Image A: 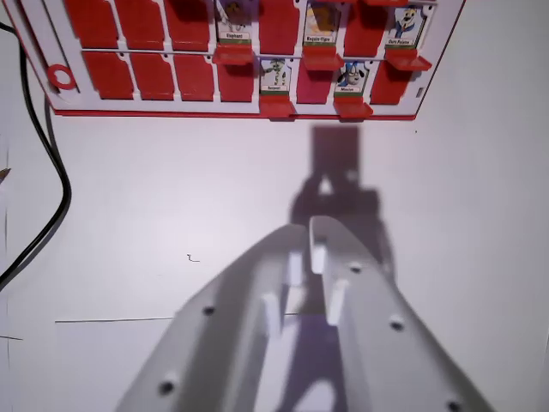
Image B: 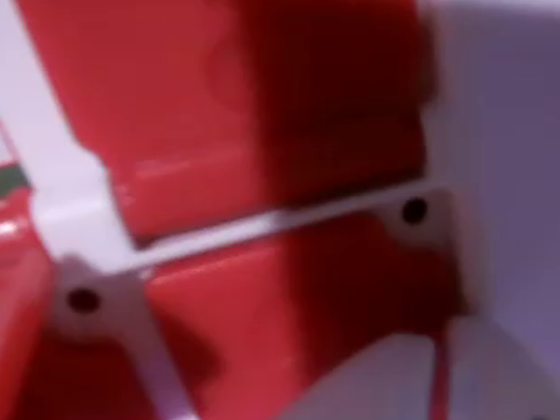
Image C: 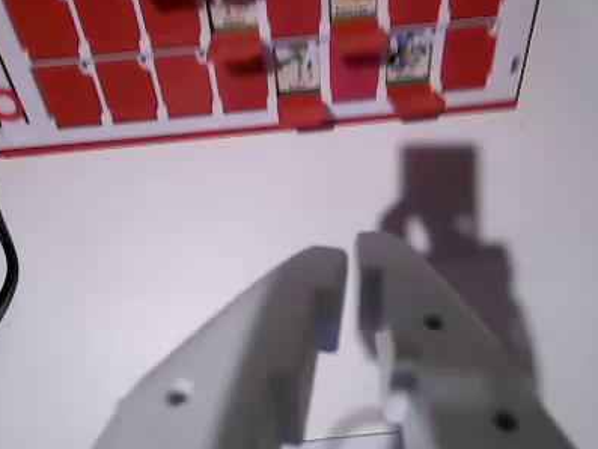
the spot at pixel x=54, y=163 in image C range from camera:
0.307 meters
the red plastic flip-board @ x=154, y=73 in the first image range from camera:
0.227 meters
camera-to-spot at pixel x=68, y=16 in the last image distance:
0.251 meters
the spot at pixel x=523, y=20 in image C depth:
0.273 meters
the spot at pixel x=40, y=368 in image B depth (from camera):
0.056 meters
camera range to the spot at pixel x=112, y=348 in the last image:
0.297 meters
